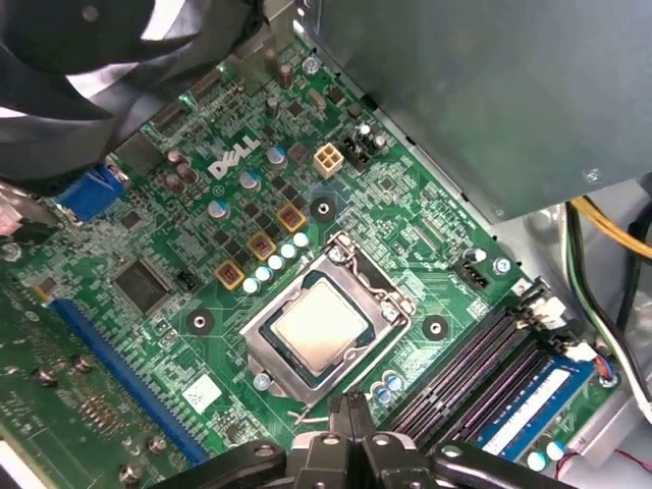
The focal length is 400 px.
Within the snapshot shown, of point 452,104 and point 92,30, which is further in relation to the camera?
point 452,104

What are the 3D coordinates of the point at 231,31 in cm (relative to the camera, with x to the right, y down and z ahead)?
(-3.2, -7.4, 13.4)

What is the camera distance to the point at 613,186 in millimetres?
212

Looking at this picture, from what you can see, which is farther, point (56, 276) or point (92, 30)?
point (56, 276)

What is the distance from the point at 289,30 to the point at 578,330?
0.620ft

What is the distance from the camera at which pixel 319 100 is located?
195 millimetres

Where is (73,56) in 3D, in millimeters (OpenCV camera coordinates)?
(-62, -48, 98)

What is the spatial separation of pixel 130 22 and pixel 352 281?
127 millimetres

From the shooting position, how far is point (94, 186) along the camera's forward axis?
167 millimetres

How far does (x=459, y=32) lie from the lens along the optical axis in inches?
5.13

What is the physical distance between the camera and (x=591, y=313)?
7.44 inches

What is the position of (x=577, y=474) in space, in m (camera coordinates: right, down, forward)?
(0.122, 0.109, 0.194)

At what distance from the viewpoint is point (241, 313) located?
184 mm

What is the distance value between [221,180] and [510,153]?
0.126 meters

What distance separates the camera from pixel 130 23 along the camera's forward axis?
4.03 inches

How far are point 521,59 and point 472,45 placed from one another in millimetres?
18

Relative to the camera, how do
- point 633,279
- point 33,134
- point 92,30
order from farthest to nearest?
point 633,279 → point 33,134 → point 92,30

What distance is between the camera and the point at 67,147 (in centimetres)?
12.5

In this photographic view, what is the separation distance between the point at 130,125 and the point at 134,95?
0.011 metres

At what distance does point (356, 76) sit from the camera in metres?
0.203

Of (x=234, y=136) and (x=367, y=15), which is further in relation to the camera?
(x=234, y=136)

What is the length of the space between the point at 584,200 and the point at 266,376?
0.528ft

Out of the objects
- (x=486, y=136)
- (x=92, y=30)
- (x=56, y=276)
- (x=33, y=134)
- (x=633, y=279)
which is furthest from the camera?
(x=633, y=279)
